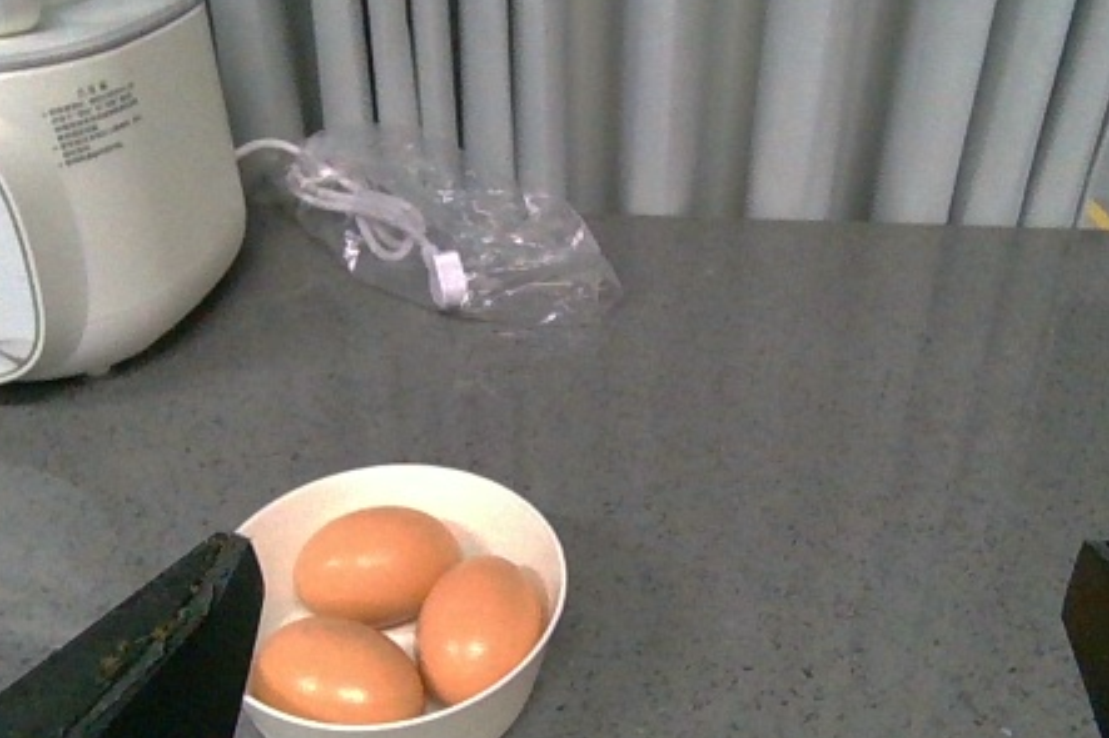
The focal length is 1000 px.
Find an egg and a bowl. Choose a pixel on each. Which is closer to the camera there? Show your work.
Egg: at (481, 619), depth ~ 31.5 cm
Bowl: at (489, 516), depth ~ 36.8 cm
Compare the depths: 31.5 < 36.8
Closer to the camera: egg
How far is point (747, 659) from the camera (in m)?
0.355
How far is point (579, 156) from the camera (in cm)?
71.5
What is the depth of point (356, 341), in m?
0.549
